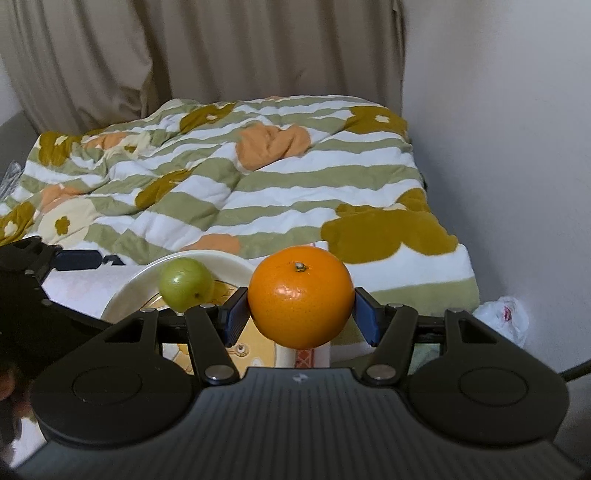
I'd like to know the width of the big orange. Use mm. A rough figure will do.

48 millimeters

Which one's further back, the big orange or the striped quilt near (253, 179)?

the striped quilt

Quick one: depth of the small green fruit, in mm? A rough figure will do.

227 millimeters

